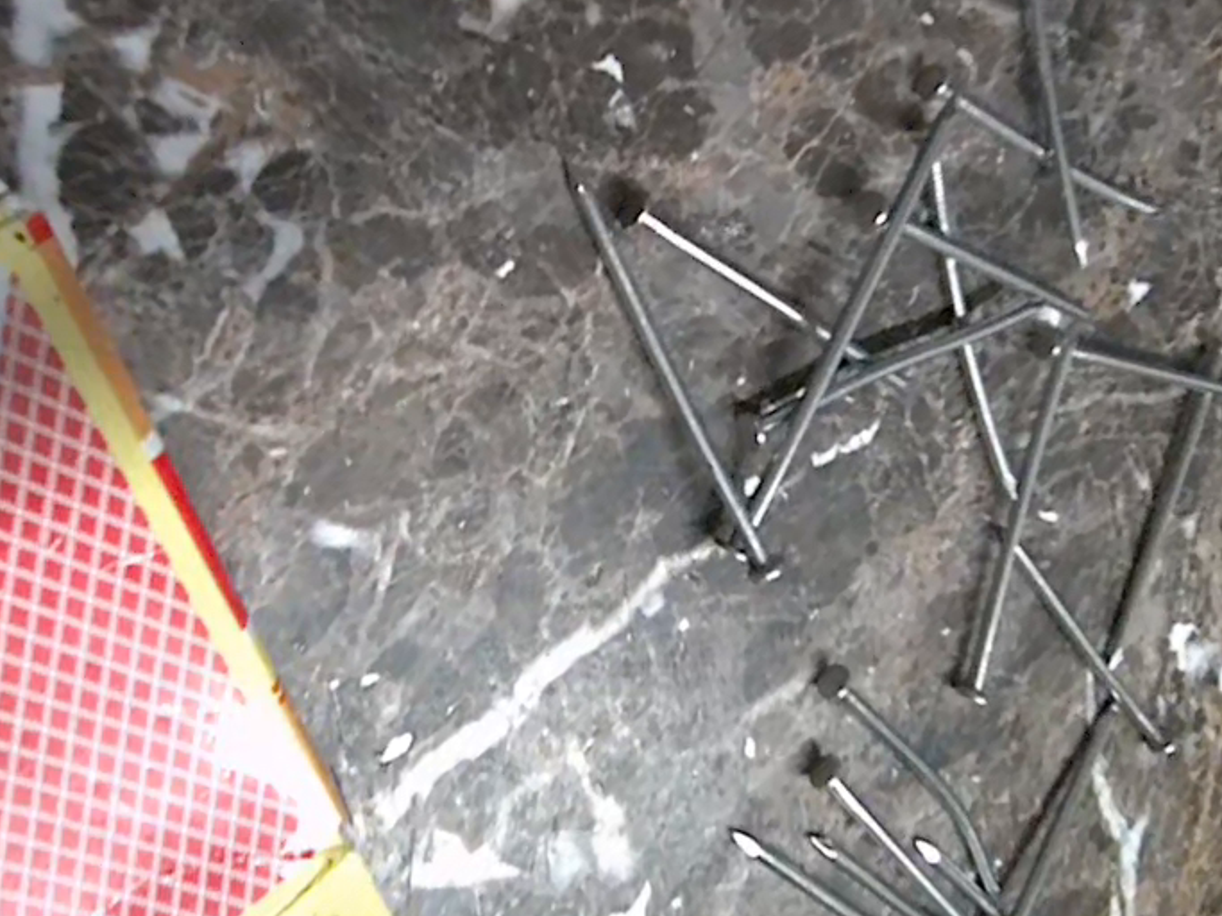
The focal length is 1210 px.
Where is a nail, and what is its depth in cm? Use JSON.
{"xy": [596, 220], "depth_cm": 19.4}
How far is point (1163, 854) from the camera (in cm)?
28.8
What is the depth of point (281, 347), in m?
0.17
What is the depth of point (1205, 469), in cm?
28.2
